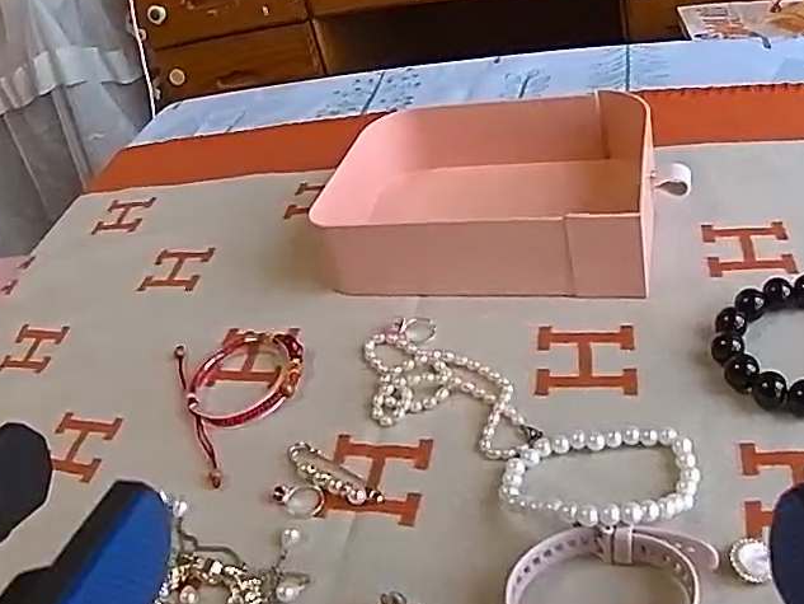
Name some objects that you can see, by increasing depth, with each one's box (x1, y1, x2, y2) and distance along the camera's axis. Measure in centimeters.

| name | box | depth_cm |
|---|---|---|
| pearl necklace | [362, 317, 544, 463] | 36.1 |
| pink tray | [310, 92, 653, 298] | 45.9 |

